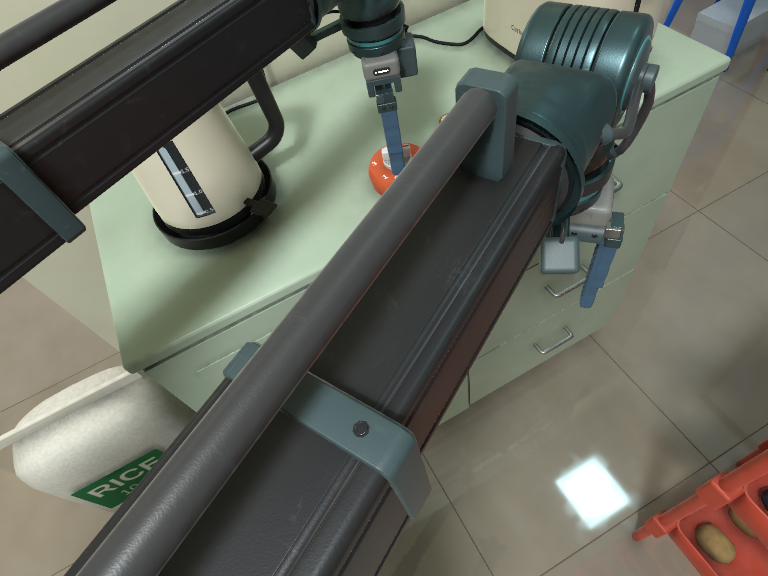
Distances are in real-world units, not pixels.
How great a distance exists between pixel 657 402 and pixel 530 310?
55.6 centimetres

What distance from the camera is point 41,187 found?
0.990 feet

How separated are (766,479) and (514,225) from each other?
2.855ft

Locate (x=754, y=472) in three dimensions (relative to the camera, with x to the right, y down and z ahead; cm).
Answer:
(48.6, 24.2, 64.2)

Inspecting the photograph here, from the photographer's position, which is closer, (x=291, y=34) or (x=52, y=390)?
(x=291, y=34)

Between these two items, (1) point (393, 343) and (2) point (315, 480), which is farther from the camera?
(1) point (393, 343)

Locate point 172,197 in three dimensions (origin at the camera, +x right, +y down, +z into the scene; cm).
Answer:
(-26.9, -11.5, 62.2)

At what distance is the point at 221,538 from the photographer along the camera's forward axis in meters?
0.14

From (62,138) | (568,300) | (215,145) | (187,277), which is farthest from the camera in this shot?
(568,300)

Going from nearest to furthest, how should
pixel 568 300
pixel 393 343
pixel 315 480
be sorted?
pixel 315 480 → pixel 393 343 → pixel 568 300

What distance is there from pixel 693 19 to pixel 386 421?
9.259 feet

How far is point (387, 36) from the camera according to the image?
508 mm

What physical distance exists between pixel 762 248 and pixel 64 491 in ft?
6.60

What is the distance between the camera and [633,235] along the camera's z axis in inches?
40.28

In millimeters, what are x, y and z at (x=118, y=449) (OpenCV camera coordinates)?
(-573, 349, 1056)

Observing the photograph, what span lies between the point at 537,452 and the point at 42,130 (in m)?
1.27

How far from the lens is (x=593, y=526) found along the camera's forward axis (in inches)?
45.95

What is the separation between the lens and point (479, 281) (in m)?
0.19

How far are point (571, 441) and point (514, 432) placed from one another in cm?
14.5

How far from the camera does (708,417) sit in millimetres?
1265

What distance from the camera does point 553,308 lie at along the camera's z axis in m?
1.10

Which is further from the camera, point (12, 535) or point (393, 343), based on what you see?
point (12, 535)

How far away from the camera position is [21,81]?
0.72 meters
